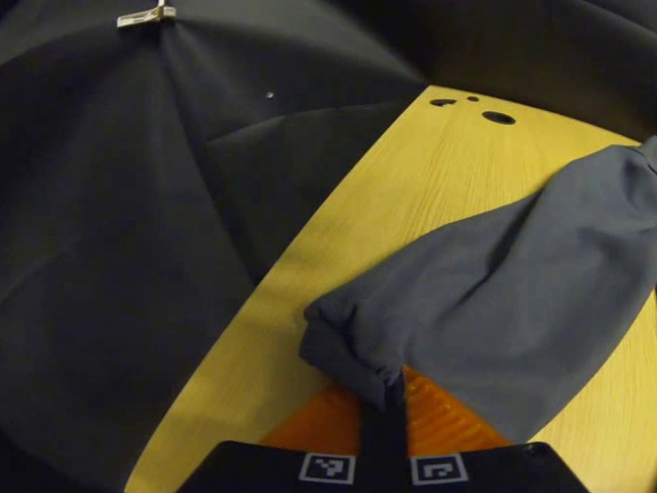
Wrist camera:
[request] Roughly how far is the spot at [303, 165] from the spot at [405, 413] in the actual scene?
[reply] 52.7 centimetres
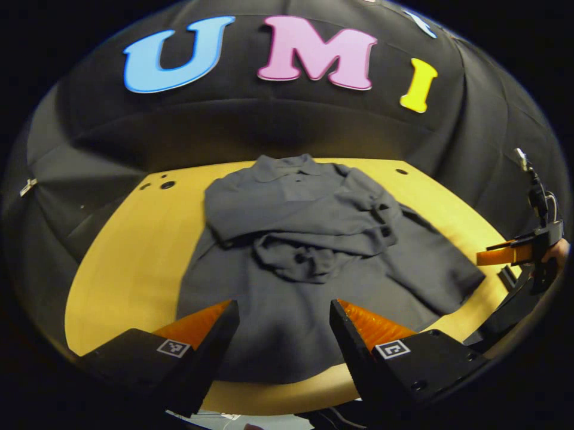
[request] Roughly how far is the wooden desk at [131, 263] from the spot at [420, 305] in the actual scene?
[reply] 48.9 centimetres
